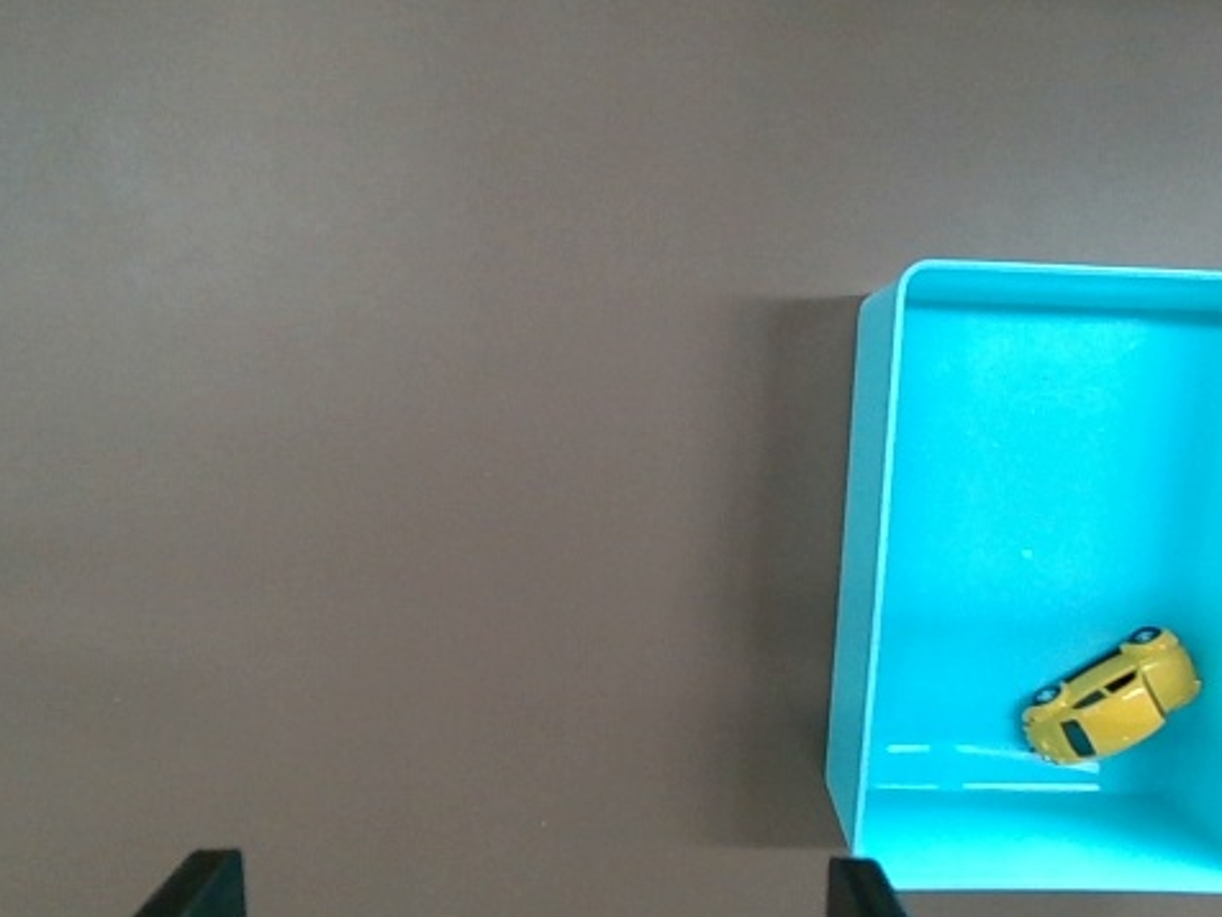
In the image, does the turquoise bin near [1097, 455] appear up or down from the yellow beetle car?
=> up
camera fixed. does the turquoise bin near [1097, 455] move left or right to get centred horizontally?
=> left
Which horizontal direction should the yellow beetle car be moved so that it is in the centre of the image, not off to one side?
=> left
